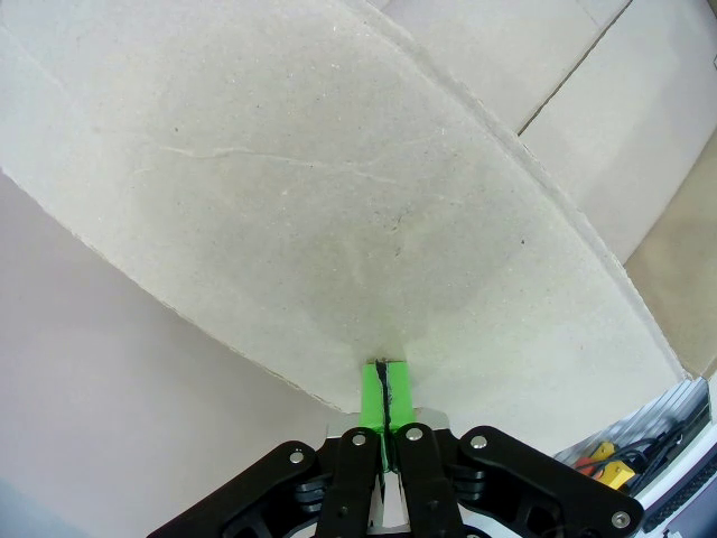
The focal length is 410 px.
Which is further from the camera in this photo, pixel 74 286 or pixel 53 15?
pixel 74 286

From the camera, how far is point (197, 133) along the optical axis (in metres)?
0.103

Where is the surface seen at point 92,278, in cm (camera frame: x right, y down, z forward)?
(-15.1, 0.2, 19.8)

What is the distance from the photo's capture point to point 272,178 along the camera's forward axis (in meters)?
0.110

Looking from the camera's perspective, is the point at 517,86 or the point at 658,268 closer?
the point at 517,86

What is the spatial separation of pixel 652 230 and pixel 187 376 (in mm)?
320

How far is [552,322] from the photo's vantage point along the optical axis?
0.433ft

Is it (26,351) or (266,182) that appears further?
(26,351)

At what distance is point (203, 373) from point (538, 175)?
0.210 meters

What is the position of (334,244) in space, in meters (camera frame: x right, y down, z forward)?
(-0.007, -0.009, 0.121)

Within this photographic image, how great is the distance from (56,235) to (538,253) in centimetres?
23.8

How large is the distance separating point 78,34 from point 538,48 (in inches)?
8.19

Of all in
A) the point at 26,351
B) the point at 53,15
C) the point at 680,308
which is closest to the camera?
the point at 53,15

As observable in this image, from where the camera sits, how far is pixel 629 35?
177mm

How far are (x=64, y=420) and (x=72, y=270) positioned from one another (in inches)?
5.10

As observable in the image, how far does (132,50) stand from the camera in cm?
8.6

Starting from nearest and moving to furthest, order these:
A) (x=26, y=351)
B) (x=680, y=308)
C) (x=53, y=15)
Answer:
1. (x=53, y=15)
2. (x=680, y=308)
3. (x=26, y=351)

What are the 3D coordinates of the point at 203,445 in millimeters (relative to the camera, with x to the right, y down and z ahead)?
(-106, 119, 251)

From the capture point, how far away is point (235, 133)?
4.04 inches

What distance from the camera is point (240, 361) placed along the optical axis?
0.230 meters

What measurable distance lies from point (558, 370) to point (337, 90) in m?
0.133

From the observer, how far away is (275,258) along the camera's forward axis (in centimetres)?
12.7

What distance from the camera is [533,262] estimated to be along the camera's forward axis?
11.8cm
